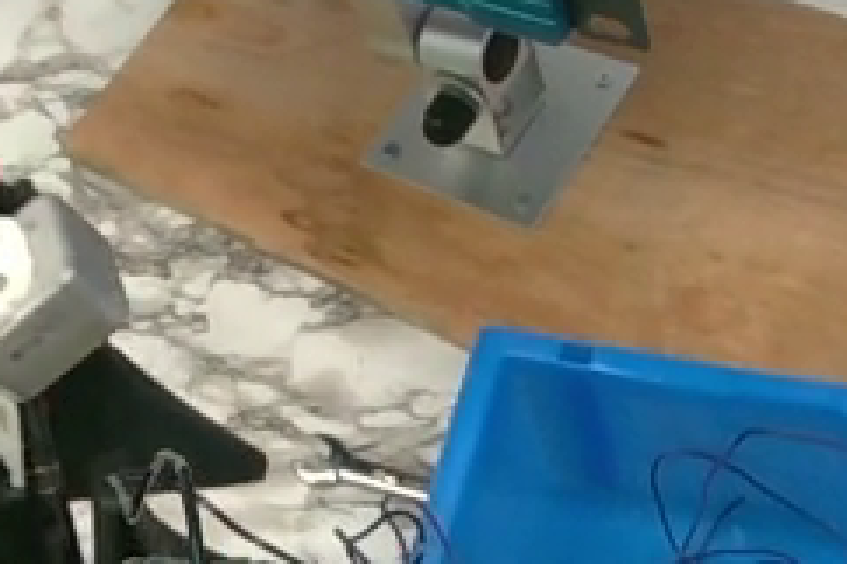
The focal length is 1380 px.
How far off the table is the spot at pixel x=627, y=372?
It's 11.5 centimeters up.
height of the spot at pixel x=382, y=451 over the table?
Its height is 0.0 centimeters.
